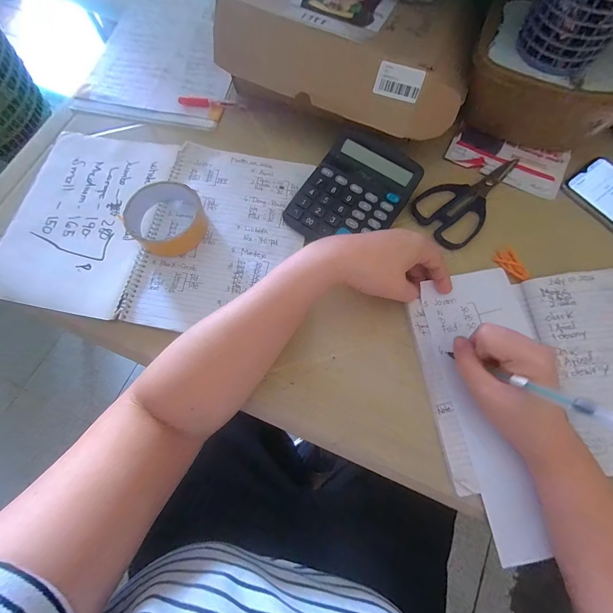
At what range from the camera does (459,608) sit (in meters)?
0.828

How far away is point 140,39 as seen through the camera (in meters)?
0.480

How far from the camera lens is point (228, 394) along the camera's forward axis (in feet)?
0.931

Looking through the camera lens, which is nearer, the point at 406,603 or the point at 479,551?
the point at 406,603

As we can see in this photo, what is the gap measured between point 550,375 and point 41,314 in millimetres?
1328

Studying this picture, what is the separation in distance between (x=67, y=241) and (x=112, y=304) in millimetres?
111

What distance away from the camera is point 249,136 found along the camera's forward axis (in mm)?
427

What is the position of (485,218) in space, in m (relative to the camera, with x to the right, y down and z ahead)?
(0.220, -0.108, 0.377)

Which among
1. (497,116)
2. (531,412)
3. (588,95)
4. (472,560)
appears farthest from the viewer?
(472,560)

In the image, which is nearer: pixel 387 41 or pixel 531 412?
pixel 531 412

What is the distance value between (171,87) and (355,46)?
27.4cm

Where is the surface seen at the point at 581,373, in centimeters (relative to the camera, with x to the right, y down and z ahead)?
(27.8, 6.8, 31.0)

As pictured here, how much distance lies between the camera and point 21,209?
39.5cm

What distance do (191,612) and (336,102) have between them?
19.16 inches

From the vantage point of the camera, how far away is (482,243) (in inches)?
14.65

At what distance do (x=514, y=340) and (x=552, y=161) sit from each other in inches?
11.74

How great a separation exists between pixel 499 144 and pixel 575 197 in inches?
4.61

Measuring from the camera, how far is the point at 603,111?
332mm

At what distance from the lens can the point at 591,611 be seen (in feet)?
0.795

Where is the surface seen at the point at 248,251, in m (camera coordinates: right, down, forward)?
(-0.069, -0.066, 0.366)

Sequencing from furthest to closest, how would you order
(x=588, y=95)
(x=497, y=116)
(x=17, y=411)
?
1. (x=17, y=411)
2. (x=497, y=116)
3. (x=588, y=95)

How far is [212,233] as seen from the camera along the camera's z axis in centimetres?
37.1

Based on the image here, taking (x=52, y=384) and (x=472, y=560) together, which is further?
(x=52, y=384)
